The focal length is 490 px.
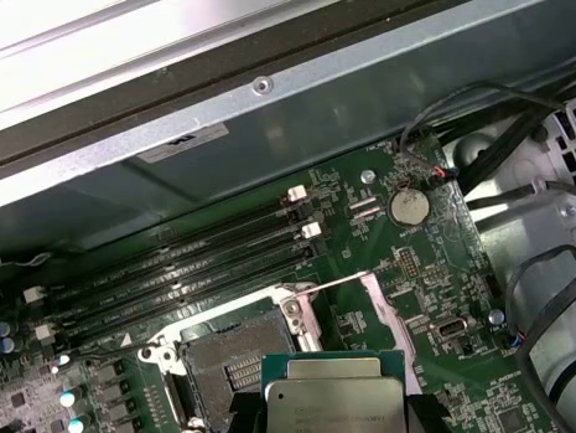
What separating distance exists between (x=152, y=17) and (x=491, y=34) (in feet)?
0.762

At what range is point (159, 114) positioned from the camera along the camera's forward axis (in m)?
0.124

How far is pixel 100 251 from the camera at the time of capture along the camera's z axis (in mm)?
273

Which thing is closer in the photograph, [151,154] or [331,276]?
[151,154]

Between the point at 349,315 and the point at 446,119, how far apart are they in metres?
0.123

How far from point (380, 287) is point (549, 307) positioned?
0.084 meters

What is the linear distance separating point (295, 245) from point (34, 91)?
0.637 feet

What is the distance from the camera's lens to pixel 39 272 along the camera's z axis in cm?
27.3

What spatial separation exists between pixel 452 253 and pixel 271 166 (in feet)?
0.355

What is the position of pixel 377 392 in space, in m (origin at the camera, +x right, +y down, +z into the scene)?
(0.027, 0.053, 0.150)

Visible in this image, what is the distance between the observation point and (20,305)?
0.272 m

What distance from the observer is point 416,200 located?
262 millimetres

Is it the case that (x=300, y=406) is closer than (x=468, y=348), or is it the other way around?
(x=300, y=406)

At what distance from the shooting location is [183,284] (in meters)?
0.268

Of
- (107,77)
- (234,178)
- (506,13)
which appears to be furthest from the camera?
(107,77)

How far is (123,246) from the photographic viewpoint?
0.892 ft

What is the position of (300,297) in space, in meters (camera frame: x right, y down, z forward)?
(0.007, 0.042, 0.261)

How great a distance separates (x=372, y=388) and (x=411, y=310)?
4.67 inches

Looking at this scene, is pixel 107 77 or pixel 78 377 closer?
pixel 78 377

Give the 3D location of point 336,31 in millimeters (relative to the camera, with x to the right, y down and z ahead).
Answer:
(12, -47, 123)

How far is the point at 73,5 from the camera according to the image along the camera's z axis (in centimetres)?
31.0

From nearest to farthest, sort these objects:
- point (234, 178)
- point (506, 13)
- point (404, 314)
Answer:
point (506, 13) < point (234, 178) < point (404, 314)

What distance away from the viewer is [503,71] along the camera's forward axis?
218 mm
